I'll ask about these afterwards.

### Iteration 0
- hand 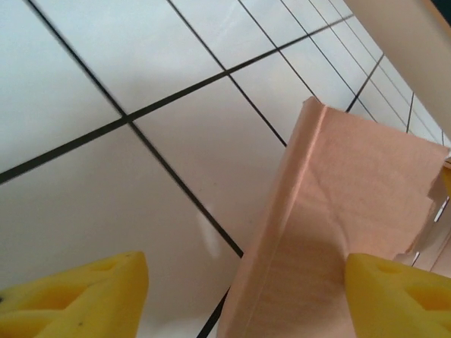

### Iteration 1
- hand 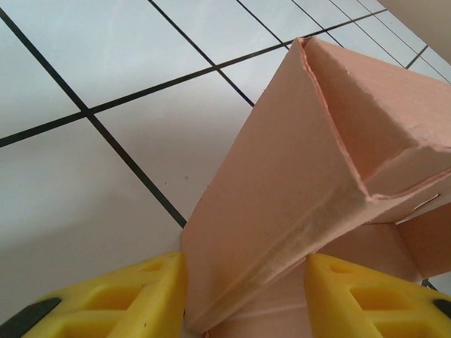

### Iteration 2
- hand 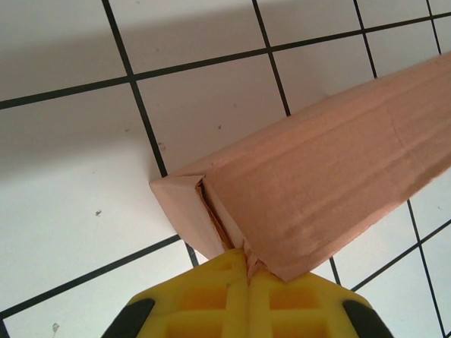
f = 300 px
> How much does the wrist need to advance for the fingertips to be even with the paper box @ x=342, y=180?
2.4 centimetres.
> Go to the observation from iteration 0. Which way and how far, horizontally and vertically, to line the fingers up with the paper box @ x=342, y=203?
Right 3.3 centimetres, then up 1.3 centimetres.
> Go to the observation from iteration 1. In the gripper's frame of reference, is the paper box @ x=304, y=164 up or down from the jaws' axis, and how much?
Up 4.3 centimetres.
